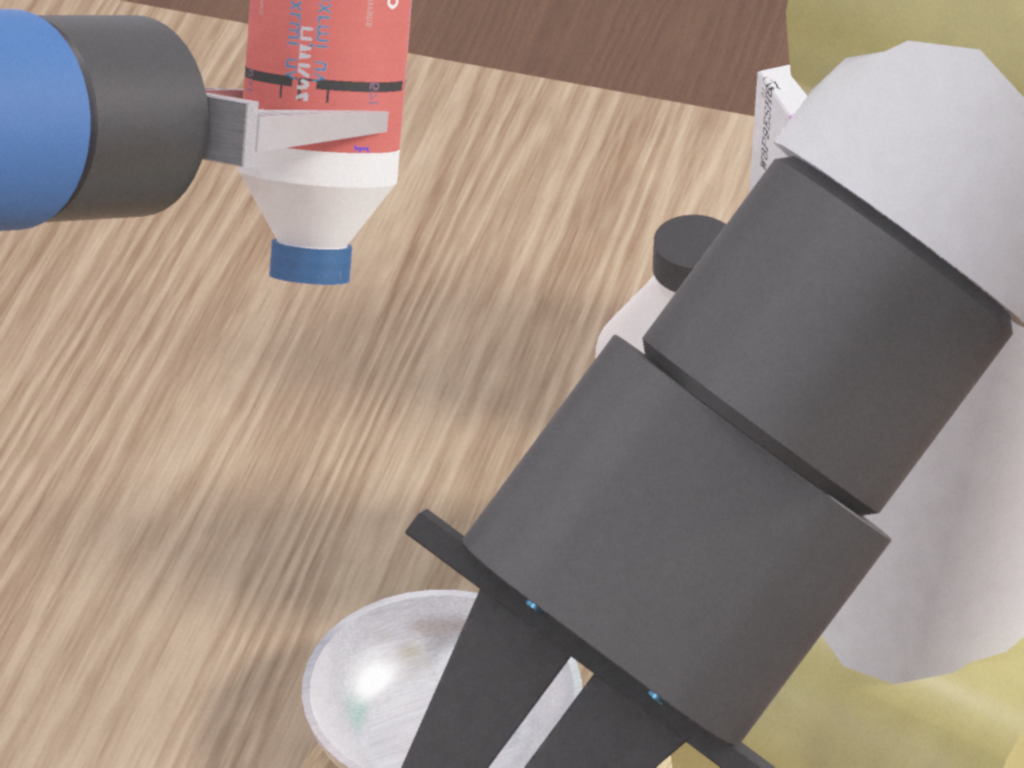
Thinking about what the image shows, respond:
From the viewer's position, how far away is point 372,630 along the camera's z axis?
1.434 m

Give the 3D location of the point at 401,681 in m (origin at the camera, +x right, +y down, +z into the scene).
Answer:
(-0.041, 0.111, 1.437)

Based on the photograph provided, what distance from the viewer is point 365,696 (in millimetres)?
1429

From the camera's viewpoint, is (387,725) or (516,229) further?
(516,229)

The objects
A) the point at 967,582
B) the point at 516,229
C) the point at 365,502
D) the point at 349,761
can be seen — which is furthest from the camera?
the point at 516,229

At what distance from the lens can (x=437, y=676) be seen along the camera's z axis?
1440 mm

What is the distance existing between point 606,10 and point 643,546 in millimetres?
2491

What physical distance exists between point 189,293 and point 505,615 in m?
0.753

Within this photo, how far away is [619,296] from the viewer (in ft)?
5.300

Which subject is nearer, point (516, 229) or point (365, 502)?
point (365, 502)

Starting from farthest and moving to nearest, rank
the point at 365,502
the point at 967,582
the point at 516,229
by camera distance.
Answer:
the point at 516,229
the point at 365,502
the point at 967,582

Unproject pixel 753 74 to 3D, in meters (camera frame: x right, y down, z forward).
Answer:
(0.205, -0.262, 3.253)

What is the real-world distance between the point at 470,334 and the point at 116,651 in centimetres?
22.8

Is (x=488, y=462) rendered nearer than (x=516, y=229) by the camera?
Yes

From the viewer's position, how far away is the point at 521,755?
55.51 inches

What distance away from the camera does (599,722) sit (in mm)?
877

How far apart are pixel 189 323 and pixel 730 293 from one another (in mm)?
767

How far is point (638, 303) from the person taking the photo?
1385 mm

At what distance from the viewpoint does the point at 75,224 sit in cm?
164.6

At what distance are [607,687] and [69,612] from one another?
2.050 ft

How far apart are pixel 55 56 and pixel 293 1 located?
5.41 inches

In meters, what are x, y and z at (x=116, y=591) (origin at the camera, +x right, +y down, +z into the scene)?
(-0.153, 0.080, 1.480)

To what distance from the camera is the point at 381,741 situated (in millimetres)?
1417
